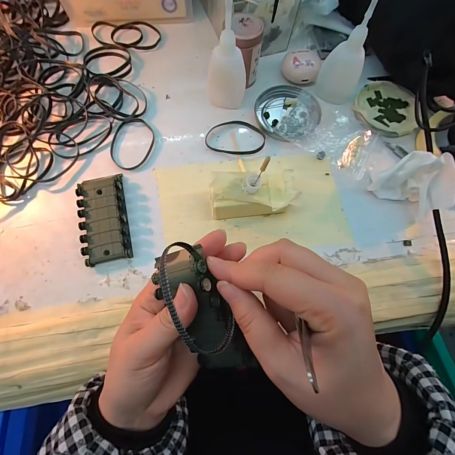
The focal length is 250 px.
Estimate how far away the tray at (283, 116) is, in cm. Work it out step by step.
Opposite edges: (254, 113), (321, 113)
Actual size ≈ 8.2 cm
Apparent size = 321 - 254 = 67 px
Depth = focal length * actual size / apparent size = 250 * 8.2 / 67 = 30.6 cm
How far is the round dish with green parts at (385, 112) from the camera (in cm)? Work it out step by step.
Opposite edges: (353, 108), (414, 108)
Actual size ≈ 7.7 cm
Apparent size = 414 - 353 = 61 px
Depth = focal length * actual size / apparent size = 250 * 7.7 / 61 = 31.6 cm
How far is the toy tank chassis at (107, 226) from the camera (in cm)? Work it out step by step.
Opposite edges: (96, 178), (108, 262)
Actual size ≈ 8.5 cm
Apparent size = sqrt((108 - 96)^2 + (262 - 178)^2) = 85 px
Depth = focal length * actual size / apparent size = 250 * 8.5 / 85 = 25.0 cm
